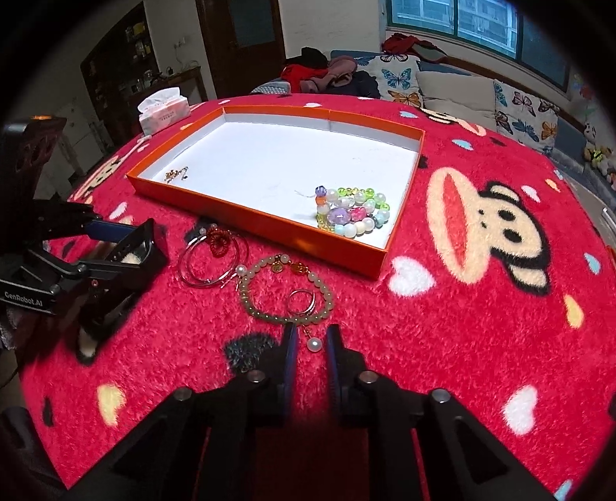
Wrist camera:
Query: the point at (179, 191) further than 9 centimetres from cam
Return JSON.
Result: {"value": true}
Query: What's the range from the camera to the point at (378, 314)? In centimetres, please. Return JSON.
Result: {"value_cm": 13.0}
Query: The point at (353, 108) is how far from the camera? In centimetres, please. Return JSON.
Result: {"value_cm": 34.1}
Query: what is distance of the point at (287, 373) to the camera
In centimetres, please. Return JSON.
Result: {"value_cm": 8.0}
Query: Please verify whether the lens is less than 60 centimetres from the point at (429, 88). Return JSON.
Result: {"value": false}
